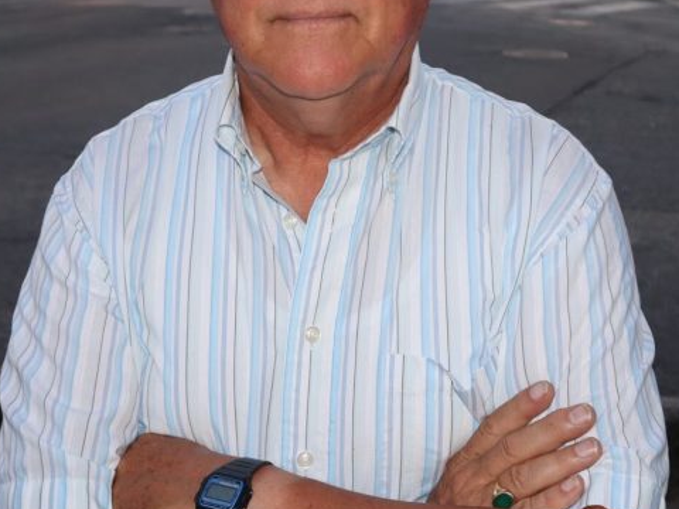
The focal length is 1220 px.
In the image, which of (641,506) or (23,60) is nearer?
(641,506)

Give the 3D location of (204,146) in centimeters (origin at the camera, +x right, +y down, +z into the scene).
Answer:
(-23, -18, 208)

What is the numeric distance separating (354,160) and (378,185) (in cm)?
6

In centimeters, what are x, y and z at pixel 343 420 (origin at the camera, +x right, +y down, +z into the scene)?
(1, 26, 193)

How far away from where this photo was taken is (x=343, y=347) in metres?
1.92

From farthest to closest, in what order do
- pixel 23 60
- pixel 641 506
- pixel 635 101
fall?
1. pixel 23 60
2. pixel 635 101
3. pixel 641 506

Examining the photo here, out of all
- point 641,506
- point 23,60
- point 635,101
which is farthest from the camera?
point 23,60

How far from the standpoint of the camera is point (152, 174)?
206 cm

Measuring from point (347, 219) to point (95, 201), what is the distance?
431mm

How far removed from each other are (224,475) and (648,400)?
0.65 m

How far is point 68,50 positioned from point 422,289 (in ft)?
46.0

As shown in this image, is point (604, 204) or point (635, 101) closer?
point (604, 204)

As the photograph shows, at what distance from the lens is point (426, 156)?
204cm

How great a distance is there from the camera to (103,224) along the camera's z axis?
2.03 meters

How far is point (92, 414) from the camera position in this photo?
194 centimetres

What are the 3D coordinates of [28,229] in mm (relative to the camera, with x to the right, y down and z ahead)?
(-1891, -152, 7425)

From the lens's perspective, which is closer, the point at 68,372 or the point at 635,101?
the point at 68,372

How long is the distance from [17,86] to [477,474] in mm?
11409

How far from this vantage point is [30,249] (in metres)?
7.05

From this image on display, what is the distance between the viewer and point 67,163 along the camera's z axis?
361 inches

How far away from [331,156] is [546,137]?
361 millimetres

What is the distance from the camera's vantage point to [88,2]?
905 inches

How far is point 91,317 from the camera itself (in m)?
1.98
